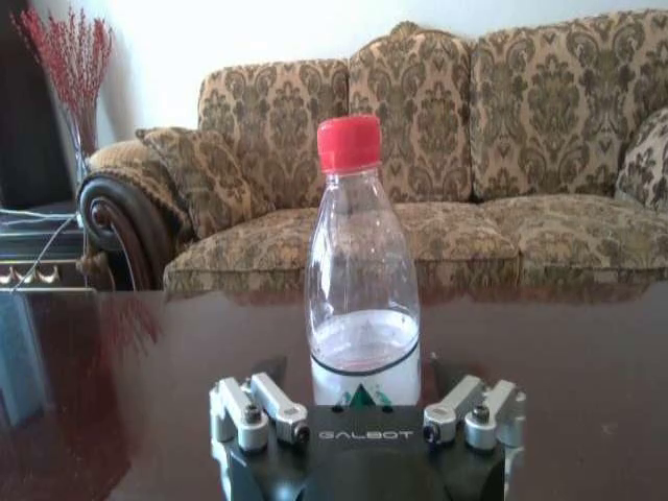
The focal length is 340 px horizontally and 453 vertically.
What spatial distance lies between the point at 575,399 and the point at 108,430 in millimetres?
506

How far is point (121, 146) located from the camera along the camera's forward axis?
1.70m

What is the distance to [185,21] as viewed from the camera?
189.7 centimetres

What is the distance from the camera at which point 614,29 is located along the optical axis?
1.30 meters

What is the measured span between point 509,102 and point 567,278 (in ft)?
2.38

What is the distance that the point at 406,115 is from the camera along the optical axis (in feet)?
4.83

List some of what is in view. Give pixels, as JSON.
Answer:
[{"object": "red cap", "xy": [350, 144]}]

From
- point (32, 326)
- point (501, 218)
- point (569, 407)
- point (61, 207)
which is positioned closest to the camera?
point (569, 407)

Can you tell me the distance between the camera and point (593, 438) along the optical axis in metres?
0.31

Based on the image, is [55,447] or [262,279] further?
[262,279]

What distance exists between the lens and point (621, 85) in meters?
1.28

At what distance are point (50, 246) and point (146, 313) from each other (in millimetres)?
1087

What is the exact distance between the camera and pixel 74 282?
1383mm

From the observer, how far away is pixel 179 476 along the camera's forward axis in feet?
1.03

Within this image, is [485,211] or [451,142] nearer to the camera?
[485,211]

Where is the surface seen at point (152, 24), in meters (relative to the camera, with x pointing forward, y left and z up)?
(1.936, 1.052, 0.996)

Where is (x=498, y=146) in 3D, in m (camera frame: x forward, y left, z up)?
(1.382, -0.662, 0.336)

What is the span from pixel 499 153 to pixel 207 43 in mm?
1597
